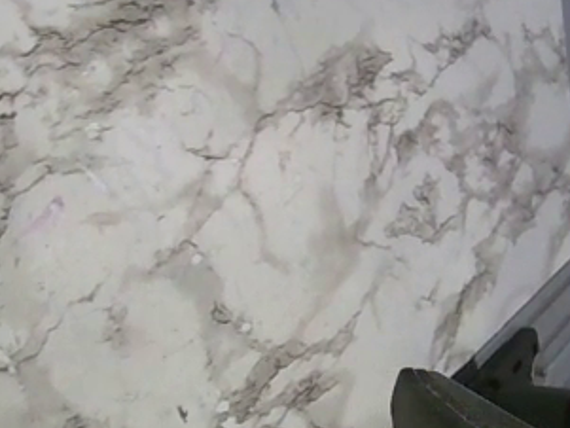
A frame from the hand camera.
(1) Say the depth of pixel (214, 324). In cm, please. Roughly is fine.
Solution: About 36 centimetres
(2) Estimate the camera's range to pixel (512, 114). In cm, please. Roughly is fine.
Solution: About 63 centimetres
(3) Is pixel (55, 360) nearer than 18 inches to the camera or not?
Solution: Yep
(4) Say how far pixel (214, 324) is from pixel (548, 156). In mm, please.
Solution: About 419 millimetres
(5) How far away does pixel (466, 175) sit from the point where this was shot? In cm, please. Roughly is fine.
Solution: About 57 centimetres
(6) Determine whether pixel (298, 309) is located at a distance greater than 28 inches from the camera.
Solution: Nope
